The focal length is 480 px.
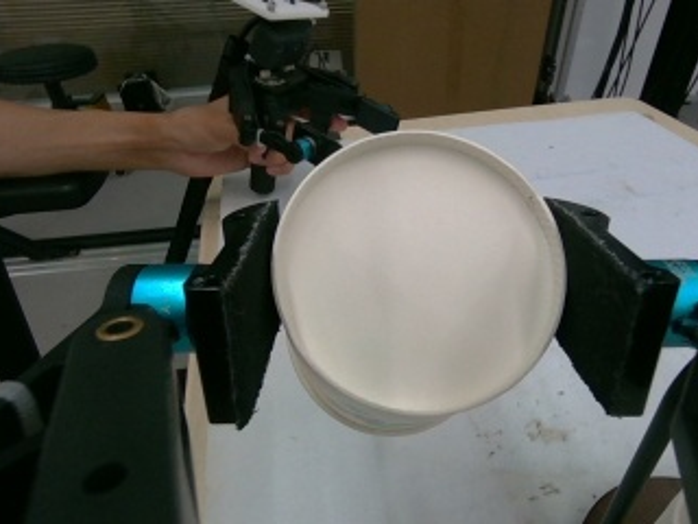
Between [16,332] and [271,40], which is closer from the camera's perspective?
[271,40]

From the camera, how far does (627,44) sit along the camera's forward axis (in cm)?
112.4

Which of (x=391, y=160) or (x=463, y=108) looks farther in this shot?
(x=463, y=108)

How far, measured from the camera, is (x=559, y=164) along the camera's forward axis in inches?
18.75

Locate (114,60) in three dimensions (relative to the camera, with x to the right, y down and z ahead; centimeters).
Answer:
(-123.4, -106.7, 255.1)

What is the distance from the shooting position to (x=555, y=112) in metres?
0.586

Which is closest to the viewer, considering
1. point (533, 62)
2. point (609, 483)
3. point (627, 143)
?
point (609, 483)

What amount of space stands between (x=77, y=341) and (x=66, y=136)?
0.407m

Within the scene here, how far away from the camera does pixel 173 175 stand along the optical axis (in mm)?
1925

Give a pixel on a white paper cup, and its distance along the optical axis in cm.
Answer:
[417,276], 9.3 cm

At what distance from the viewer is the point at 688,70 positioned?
47.29 inches

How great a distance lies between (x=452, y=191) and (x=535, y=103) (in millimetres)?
2202

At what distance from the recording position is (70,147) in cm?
40.4

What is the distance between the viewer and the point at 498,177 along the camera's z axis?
3.77 inches

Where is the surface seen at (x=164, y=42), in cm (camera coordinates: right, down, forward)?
(-97.4, -116.5, 255.3)

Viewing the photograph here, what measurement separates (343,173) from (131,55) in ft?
9.592

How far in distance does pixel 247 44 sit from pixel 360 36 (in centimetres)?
148.0

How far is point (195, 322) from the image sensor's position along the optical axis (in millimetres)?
75
